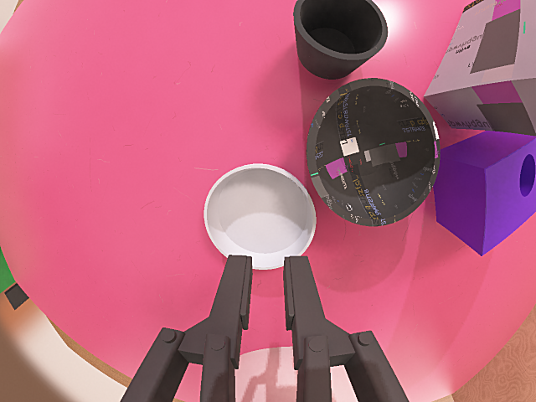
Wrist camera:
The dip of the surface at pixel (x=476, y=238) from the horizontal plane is 90°.
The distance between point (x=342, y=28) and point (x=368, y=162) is 0.093 meters.
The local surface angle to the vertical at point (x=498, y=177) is 90°.
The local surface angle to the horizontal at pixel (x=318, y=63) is 87°.
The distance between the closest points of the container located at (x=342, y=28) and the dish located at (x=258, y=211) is 0.063 meters.
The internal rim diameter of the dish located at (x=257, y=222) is 0.068 meters.
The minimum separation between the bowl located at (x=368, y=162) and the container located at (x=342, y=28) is 0.007 meters.
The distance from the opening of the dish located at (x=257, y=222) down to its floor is 0.014 meters.
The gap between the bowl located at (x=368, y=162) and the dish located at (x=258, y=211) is 0.007 meters.
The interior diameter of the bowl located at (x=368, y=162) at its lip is 0.072 meters.
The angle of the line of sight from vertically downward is 19°.
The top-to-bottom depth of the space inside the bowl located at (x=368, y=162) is 0.032 meters.
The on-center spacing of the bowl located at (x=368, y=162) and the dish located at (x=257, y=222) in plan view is 0.082 meters.
